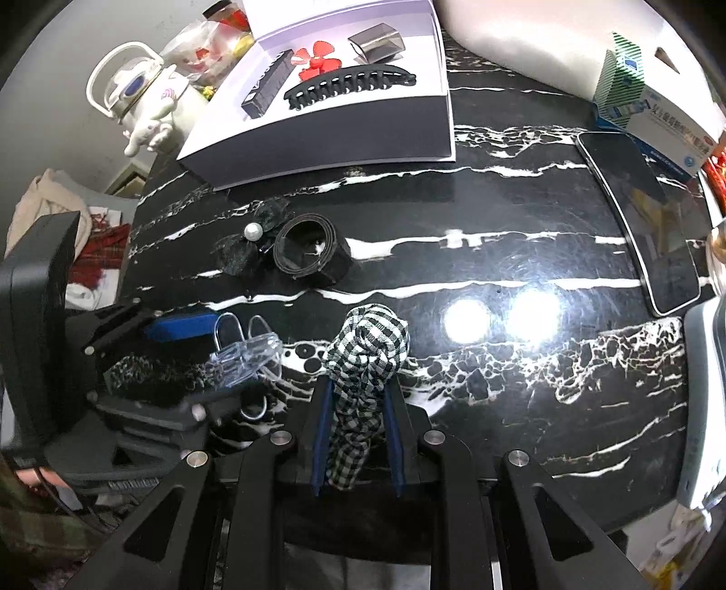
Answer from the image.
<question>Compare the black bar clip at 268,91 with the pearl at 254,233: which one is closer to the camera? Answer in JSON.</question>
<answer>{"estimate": "pearl"}</answer>
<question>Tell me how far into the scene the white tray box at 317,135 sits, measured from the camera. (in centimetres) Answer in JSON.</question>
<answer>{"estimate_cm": 16.1}</answer>
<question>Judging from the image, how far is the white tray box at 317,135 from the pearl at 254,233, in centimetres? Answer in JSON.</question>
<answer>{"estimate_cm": 7.9}</answer>
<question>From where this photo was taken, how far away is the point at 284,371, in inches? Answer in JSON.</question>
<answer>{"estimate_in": 6.9}</answer>
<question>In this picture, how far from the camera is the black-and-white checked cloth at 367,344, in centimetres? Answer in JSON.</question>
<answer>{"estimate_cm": 10.6}</answer>
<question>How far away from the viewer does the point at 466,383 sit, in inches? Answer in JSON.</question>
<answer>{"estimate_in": 5.5}</answer>
